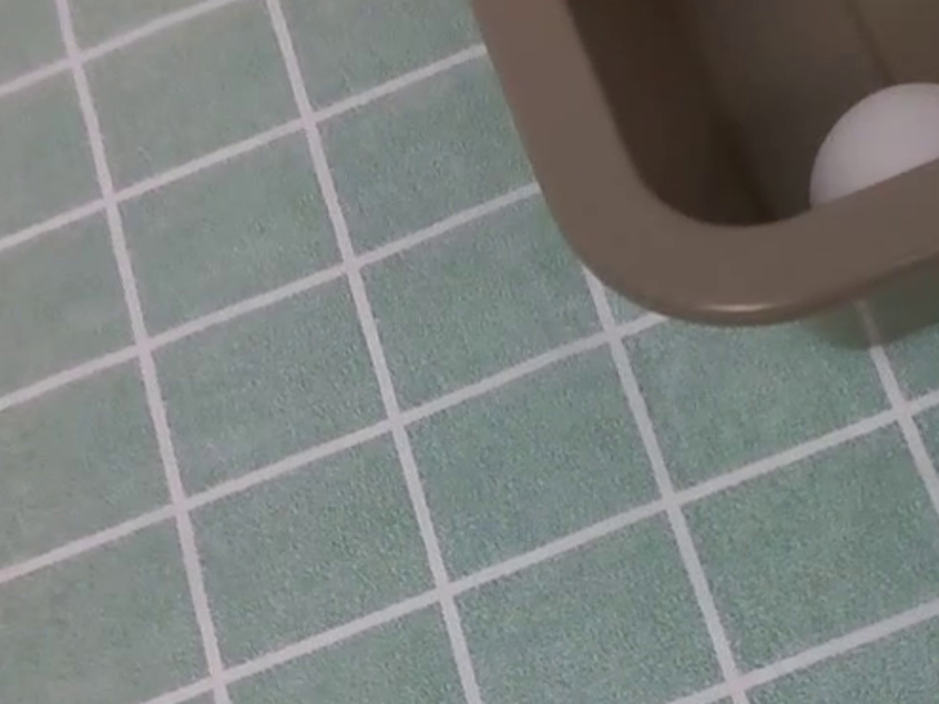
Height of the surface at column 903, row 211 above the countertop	89 millimetres.
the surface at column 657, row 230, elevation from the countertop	90 millimetres.
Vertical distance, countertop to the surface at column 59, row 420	0 millimetres.
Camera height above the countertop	298 millimetres.
